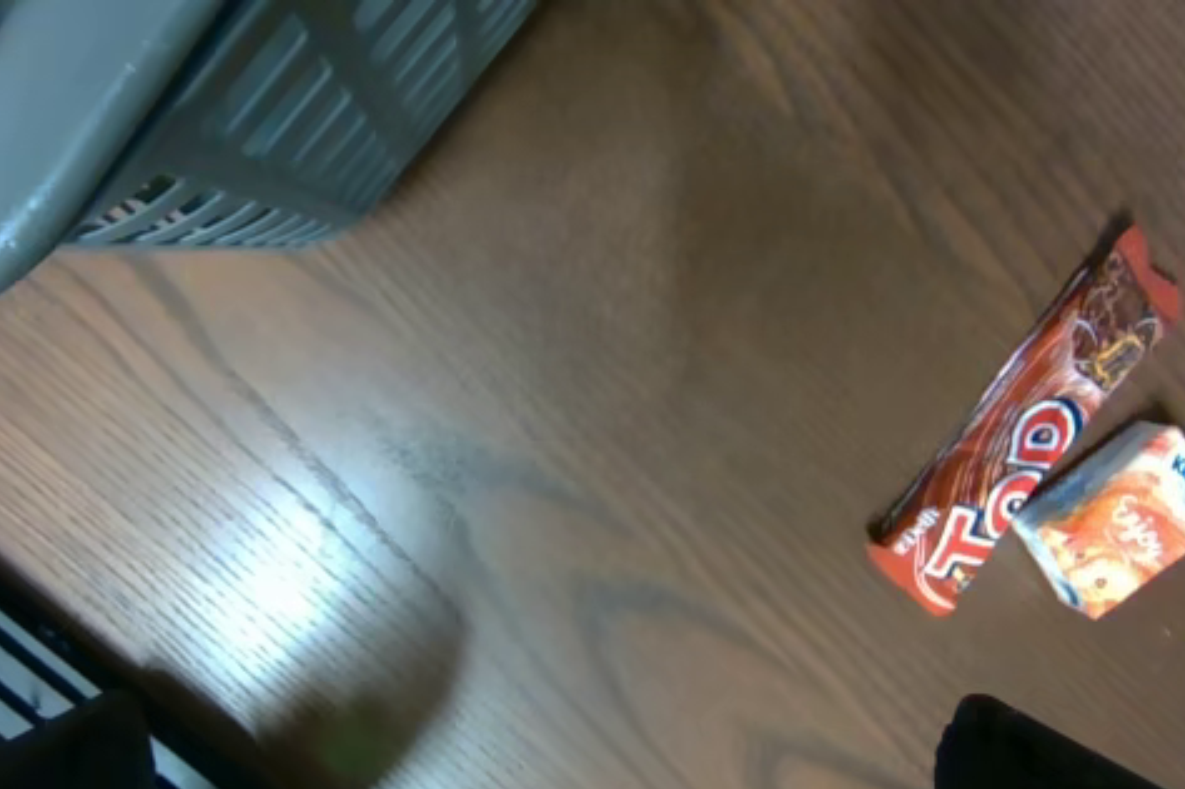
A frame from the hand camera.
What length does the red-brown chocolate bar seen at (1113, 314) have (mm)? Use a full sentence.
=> Tip to tip, the red-brown chocolate bar seen at (1113, 314) measures about 171 millimeters.
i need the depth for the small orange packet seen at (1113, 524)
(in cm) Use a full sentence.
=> The estimated depth of the small orange packet seen at (1113, 524) from the camera is 33.4 centimeters.
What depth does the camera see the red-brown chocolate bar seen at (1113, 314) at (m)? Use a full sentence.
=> Measured from the camera, the red-brown chocolate bar seen at (1113, 314) is 0.335 meters away.
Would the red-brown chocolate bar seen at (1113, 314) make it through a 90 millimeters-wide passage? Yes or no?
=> yes
